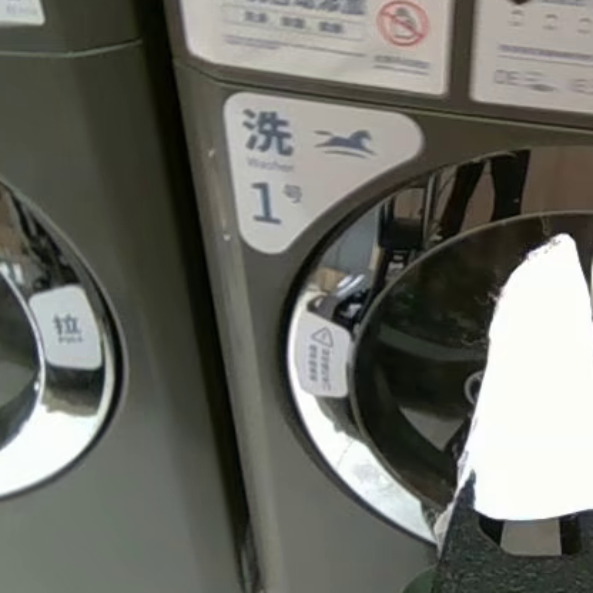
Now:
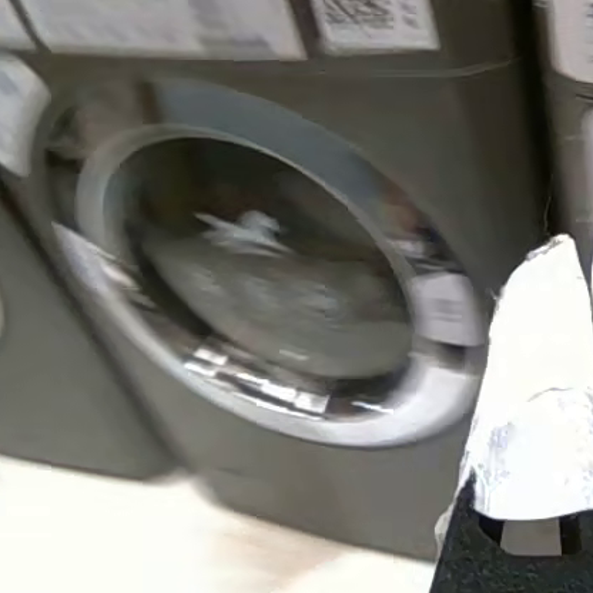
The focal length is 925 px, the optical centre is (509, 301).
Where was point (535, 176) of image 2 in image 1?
[169, 168]
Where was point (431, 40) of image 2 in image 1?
[37, 15]
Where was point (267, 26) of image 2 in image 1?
out of view
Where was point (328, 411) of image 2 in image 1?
out of view
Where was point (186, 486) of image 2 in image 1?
out of view
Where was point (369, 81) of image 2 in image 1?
out of view
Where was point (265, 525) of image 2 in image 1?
out of view
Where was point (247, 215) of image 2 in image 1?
out of view
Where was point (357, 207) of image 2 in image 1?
out of view
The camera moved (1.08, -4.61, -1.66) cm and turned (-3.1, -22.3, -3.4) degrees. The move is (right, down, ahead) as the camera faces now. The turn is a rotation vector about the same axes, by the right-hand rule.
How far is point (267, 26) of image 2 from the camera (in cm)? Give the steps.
Same point in image 1: out of view, so can't triangulate
Depth by eye ≈ 77.1 cm
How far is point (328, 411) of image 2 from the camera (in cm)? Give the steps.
Same point in image 1: out of view, so can't triangulate
Depth by eye ≈ 118.2 cm
